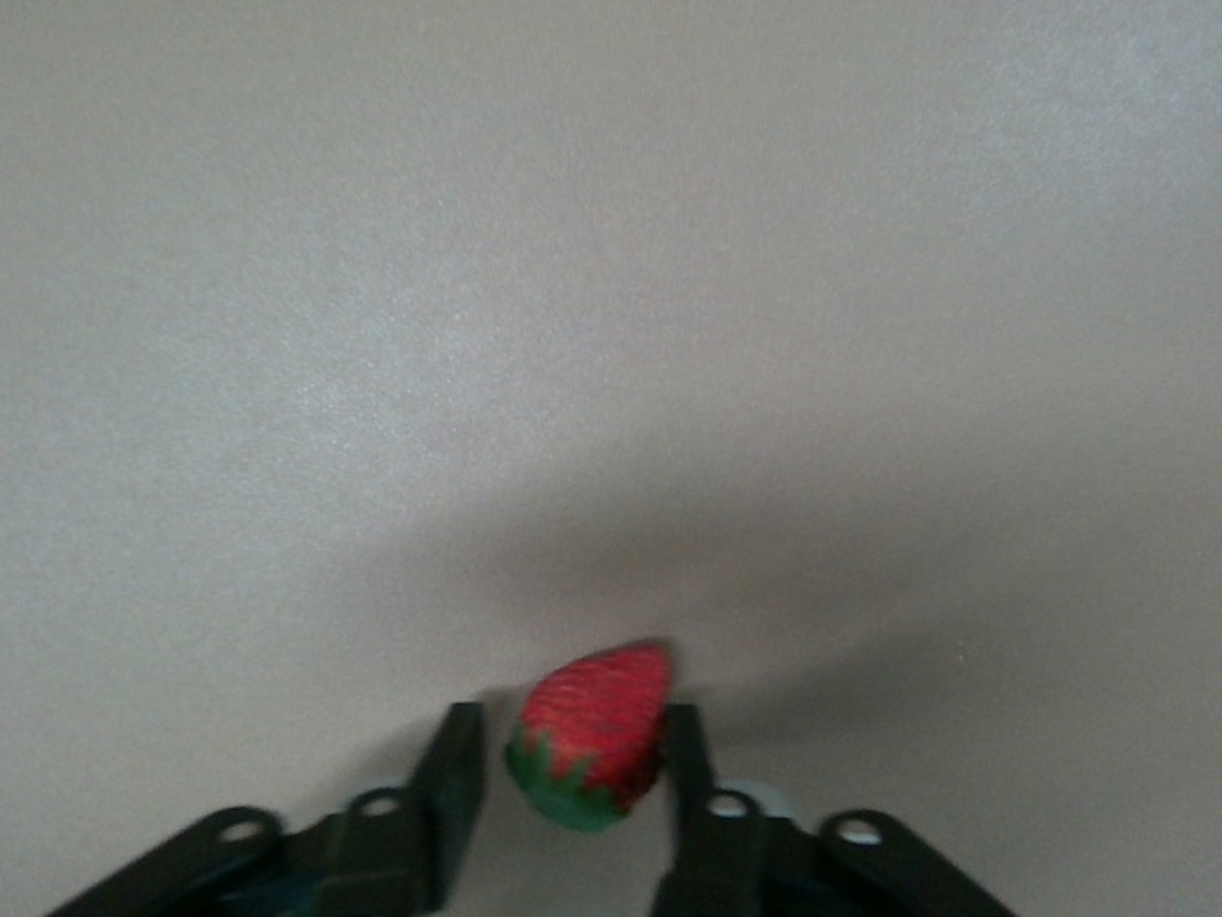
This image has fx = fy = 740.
Prompt: How far does the camera sit from the strawberry, in cm?
Response: 14.1 cm.

Prompt: Set the gripper width for the strawberry: how wide is it, in cm?
Response: About 2.9 cm.

